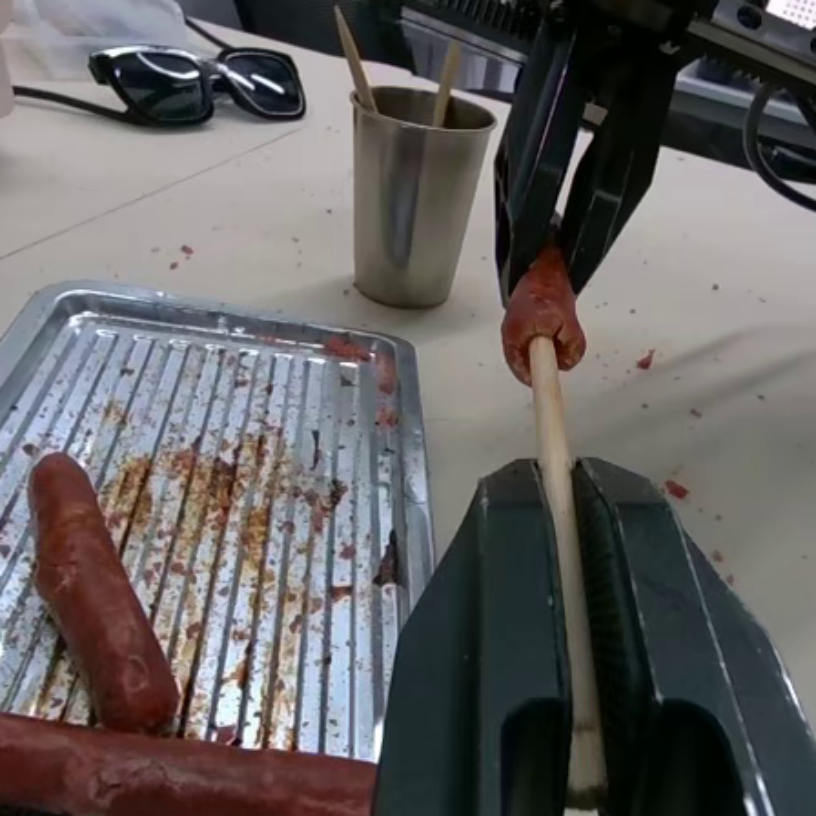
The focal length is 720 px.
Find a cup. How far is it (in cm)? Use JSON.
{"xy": [416, 170], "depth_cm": 30.9}
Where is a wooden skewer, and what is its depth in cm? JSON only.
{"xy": [585, 776], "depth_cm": 6.6}
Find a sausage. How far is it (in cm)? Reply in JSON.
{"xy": [82, 585], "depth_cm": 17.5}
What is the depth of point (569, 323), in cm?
14.8
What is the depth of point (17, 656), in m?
0.171
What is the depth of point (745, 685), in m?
0.061
